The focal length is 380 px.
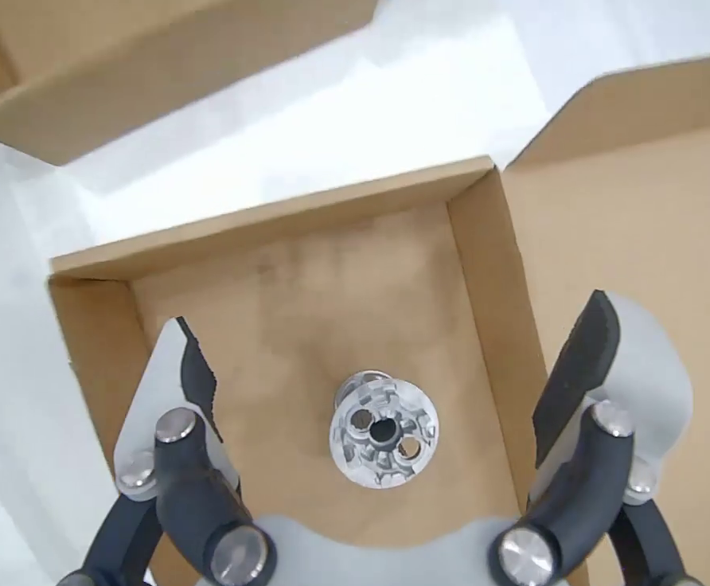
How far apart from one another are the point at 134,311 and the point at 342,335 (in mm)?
121

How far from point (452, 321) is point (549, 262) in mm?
85

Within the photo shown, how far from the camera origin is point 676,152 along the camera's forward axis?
0.574 feet

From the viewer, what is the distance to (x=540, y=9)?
274 mm

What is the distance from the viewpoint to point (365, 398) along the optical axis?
0.665ft

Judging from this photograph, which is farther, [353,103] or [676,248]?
[353,103]

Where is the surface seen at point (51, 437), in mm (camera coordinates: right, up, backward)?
(-179, -85, -242)

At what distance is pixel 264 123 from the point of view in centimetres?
23.9

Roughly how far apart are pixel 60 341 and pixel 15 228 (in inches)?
2.81

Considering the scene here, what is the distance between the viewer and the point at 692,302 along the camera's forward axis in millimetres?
186

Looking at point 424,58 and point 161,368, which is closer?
point 161,368

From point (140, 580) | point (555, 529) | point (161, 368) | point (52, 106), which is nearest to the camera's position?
point (555, 529)

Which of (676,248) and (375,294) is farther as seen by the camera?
(375,294)

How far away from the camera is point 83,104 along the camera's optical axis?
0.183 meters

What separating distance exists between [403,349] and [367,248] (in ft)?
0.232

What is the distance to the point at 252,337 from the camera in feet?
0.809

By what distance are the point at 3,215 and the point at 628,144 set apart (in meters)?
0.351

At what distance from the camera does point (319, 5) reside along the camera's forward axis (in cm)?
19.0

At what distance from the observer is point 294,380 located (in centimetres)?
25.2

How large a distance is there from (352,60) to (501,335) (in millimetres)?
201

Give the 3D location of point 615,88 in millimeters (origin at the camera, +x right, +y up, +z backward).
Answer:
(105, 83, -136)

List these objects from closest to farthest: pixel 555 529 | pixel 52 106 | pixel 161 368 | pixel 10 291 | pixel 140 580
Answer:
pixel 555 529 < pixel 140 580 < pixel 161 368 < pixel 52 106 < pixel 10 291

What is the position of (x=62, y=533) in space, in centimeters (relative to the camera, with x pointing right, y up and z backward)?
(-17.6, -14.5, -24.5)
